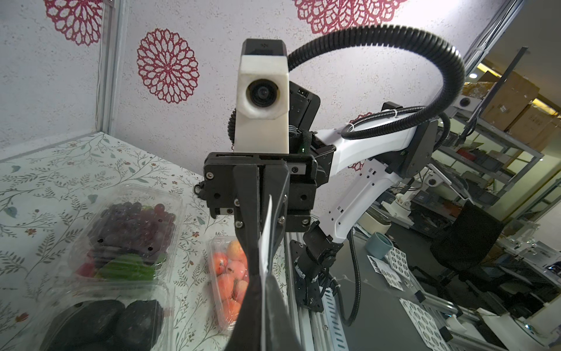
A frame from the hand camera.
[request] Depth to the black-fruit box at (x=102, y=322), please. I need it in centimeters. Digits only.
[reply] 24.4
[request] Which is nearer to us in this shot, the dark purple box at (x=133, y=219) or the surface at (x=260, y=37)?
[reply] dark purple box at (x=133, y=219)
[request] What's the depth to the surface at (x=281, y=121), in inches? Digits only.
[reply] 5.9
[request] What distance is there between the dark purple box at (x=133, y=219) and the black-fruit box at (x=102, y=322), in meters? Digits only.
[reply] 0.156
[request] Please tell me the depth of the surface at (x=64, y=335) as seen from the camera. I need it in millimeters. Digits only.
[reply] 225
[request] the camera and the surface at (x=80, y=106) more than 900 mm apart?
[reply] No
